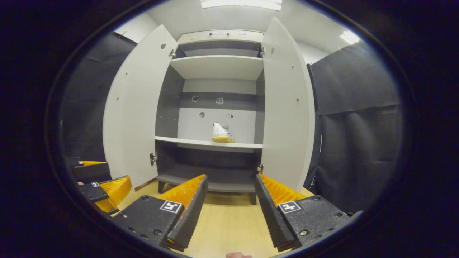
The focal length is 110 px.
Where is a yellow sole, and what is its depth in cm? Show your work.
Position in the image: (220, 139)
Endpoints: (211, 139), (231, 139)
Apparent size = 231 - 211 = 20 px
True size ≈ 7.4 cm
Distance = focal length × true size / apparent size = 110 × 7.4 / 20 = 40.7 cm
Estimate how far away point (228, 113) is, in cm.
71.4
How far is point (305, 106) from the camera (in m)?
0.176
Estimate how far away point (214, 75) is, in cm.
66.4
